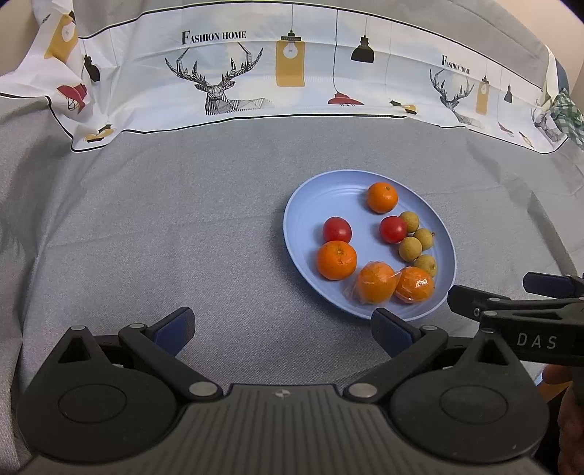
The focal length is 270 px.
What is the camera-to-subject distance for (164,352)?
0.07 m

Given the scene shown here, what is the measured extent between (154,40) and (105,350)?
21.59 inches

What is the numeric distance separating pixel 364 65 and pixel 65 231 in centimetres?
66.0

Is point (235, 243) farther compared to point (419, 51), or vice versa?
point (419, 51)

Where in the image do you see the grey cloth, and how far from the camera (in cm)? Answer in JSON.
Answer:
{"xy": [146, 219], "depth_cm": 28.8}

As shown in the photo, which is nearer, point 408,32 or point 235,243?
point 235,243

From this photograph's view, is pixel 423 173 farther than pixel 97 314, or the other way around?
pixel 423 173

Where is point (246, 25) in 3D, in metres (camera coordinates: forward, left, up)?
(0.406, 0.077, 0.436)

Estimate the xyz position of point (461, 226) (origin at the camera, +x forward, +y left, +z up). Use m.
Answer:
(0.340, -0.261, 0.028)

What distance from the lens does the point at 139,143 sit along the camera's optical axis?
14.29 inches

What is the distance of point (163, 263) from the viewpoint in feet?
0.85

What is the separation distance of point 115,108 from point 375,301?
0.58 metres

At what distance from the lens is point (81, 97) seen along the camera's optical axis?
12.43 inches

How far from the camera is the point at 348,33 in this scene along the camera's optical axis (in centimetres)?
45.1

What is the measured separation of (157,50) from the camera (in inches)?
15.09

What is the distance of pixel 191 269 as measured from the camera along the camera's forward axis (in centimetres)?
26.0

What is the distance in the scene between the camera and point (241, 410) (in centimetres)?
5.3

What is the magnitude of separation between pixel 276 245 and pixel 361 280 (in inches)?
3.82

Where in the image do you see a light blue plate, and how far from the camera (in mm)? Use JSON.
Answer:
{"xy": [303, 205], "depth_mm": 309}

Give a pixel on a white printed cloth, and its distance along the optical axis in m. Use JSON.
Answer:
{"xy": [256, 73], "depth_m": 0.486}
